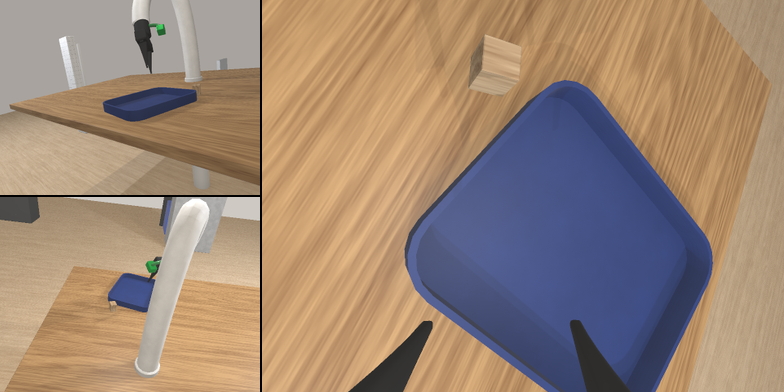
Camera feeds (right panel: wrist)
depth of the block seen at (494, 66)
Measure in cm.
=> I'd estimate 22.2 centimeters.
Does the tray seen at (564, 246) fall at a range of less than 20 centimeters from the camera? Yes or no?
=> No.
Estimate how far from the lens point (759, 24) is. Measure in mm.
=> That's 1617 millimeters.
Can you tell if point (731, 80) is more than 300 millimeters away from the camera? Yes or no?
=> Yes.
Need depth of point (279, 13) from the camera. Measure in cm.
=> Looks like 19.9 centimeters.
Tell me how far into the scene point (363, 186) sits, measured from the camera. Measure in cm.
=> The camera is 21.6 centimeters from point (363, 186).
